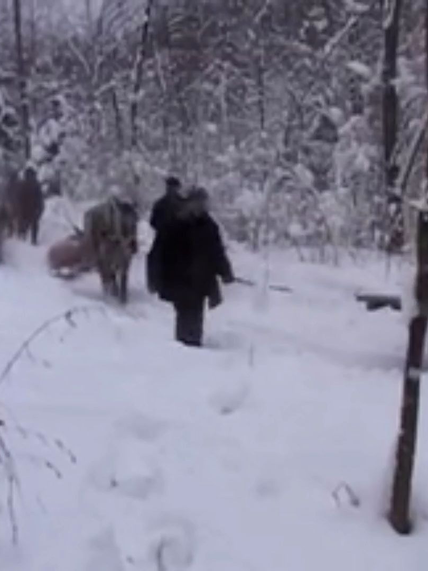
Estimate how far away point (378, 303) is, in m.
6.68
